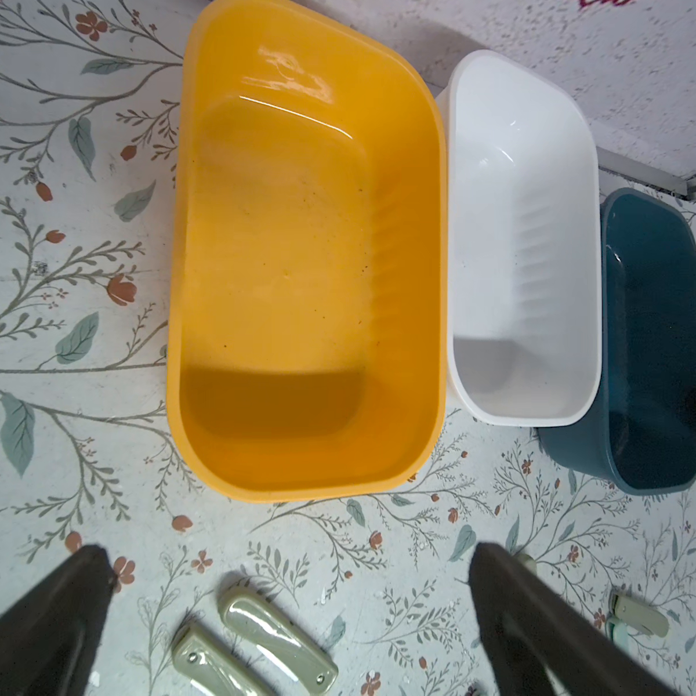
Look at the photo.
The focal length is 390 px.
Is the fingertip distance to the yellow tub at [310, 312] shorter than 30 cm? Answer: yep
